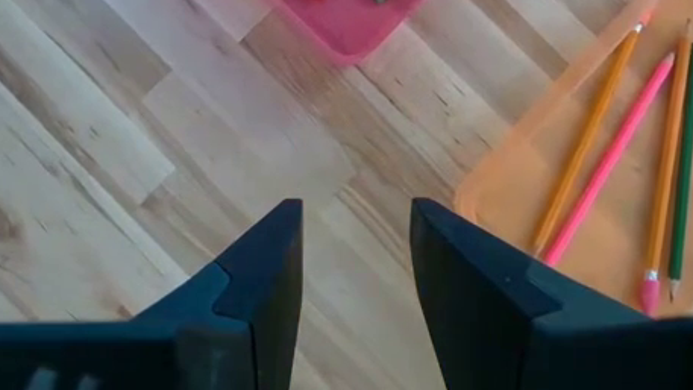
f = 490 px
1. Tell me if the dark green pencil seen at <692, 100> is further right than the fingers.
yes
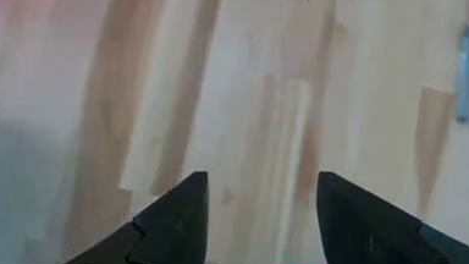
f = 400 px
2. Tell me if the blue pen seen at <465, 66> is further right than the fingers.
yes
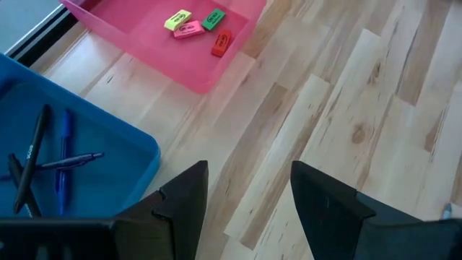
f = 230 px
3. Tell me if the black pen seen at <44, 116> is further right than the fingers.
no
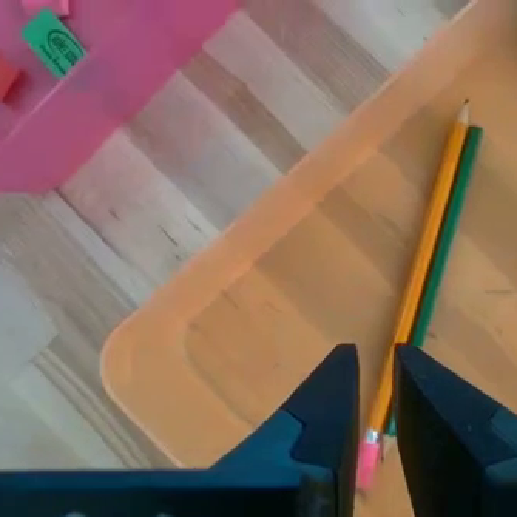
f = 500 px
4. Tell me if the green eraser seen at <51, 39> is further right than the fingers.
no
